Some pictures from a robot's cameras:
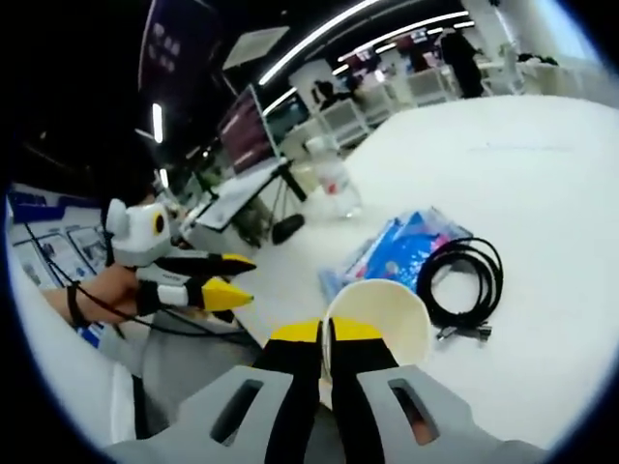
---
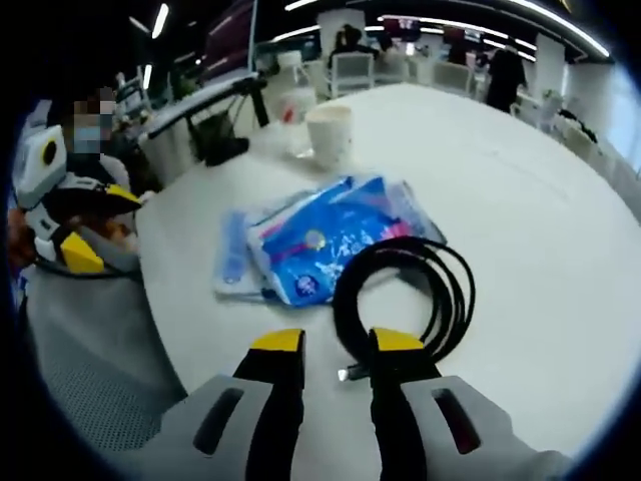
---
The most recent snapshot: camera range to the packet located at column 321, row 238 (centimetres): 18.1
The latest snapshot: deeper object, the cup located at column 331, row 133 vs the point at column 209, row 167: point at column 209, row 167
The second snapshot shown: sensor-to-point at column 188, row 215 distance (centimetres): 26.8
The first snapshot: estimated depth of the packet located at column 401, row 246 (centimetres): 25.3
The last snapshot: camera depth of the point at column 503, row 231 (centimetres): 19.1
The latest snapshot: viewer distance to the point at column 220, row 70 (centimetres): 38.0
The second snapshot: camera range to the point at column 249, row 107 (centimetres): 144.2
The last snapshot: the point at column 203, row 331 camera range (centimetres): 15.4
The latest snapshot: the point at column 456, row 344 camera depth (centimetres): 11.8
